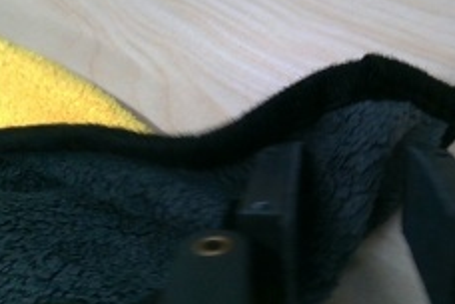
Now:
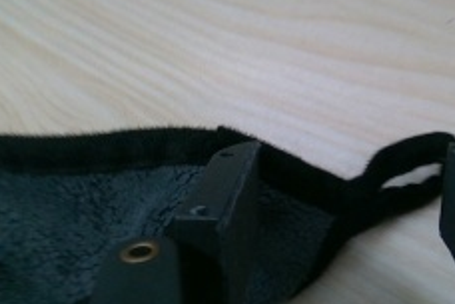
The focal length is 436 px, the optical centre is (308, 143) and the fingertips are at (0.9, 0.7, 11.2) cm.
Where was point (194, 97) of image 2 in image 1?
[278, 19]
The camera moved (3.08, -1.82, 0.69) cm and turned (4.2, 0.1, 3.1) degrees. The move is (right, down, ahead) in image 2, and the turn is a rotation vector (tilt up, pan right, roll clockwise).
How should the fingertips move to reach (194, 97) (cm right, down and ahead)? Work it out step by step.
Same point in image 1: (278, 19)
Lens distortion: small
With the camera's turn undone = (278, 19) rotated by (-4.2, -0.1, -3.1) degrees = (272, 55)
Shift in x = 272 - 194 = 78 px
Pixels from centre = 272 - 308 = -36 px
Depth = (focal length * move right - pixels from centre * move ahead) / shift = (436 * 3.08 - (-36) * 0.69) / 78 = (1342.88 - (-24.84)) / 78 = 1367.72 / 78 = 17.5 cm
Right of the camera = (x - centre x) * depth / focal length = (194 - 308) * 17.5 / 436 = -4.6 cm
Down from the camera = (y - centre y) * depth / focal length = (97 - 143) * 17.5 / 436 = -1.8 cm
Offset = (right, down, depth) - fingertips = (-4.6, -1.8, 17.5) - (0.9, 0.7, 11.2) = (-5.5, -2.5, 6.3) cm
Between the fingers? no
